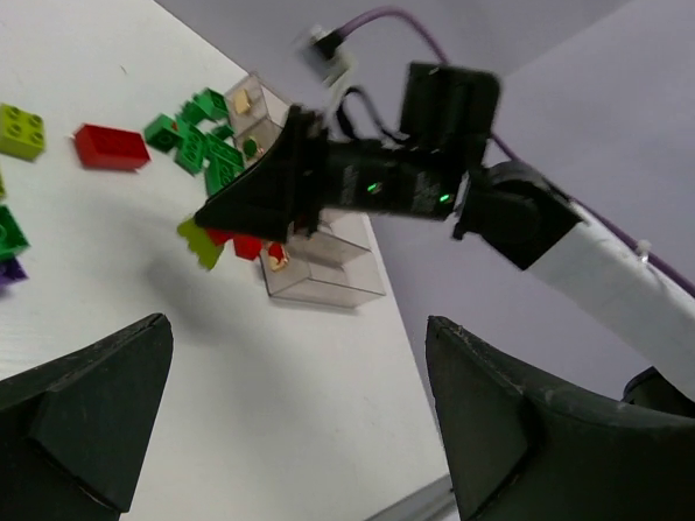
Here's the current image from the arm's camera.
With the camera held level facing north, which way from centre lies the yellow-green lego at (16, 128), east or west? West
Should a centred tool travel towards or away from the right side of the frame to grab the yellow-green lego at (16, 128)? Away from
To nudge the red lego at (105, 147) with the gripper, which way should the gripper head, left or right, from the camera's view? Left
